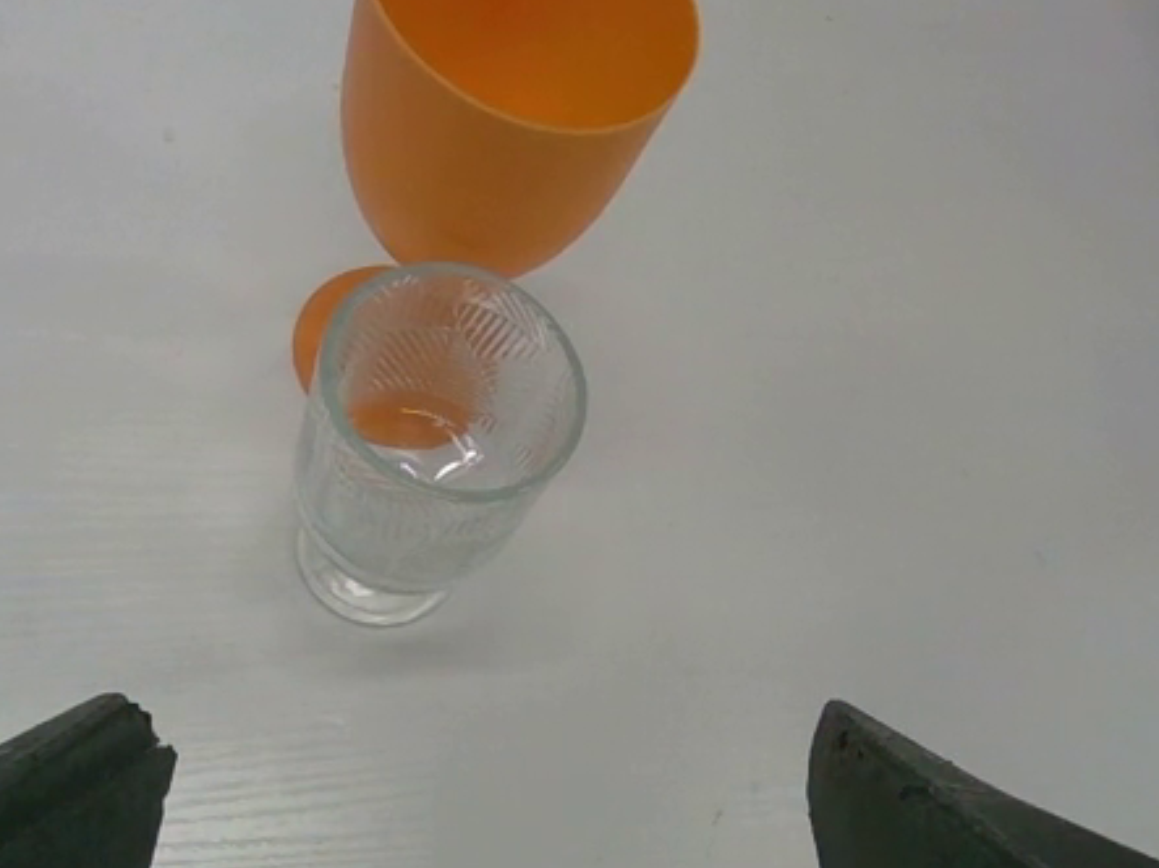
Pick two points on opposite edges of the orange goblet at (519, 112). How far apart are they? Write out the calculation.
Physical size ≈ 7.8 cm
Endpoints: (344, 112), (665, 112)
Size in pixels = 665 - 344 = 321 px
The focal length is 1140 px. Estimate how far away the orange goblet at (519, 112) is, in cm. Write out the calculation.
Depth = focal length · physical size / size in pixels = 1140 · 7.8 / 321 = 27.7 cm
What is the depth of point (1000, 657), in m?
0.44
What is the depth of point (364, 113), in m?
0.27
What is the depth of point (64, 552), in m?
0.35
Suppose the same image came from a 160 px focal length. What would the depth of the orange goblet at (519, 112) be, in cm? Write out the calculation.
Depth = focal length · physical size / size in pixels = 160 · 7.8 / 321 = 3.9 cm
